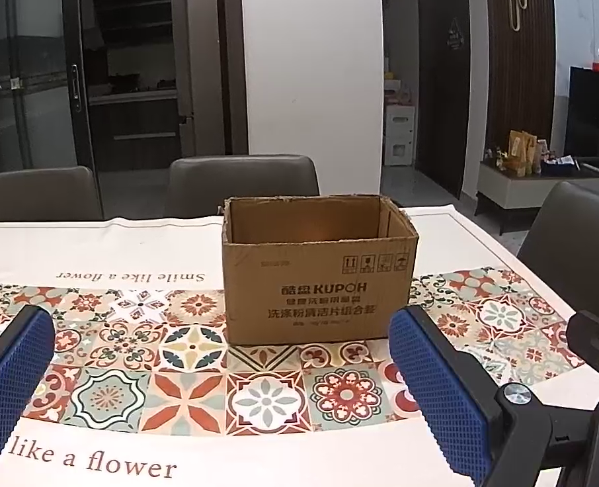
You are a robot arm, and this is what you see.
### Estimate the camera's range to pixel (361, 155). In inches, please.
~69in

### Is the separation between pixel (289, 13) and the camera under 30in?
no

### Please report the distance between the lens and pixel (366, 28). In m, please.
~1.52m

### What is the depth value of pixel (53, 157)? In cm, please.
~166cm

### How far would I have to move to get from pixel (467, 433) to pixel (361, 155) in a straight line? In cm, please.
~175cm

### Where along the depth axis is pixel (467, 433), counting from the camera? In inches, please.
~3in

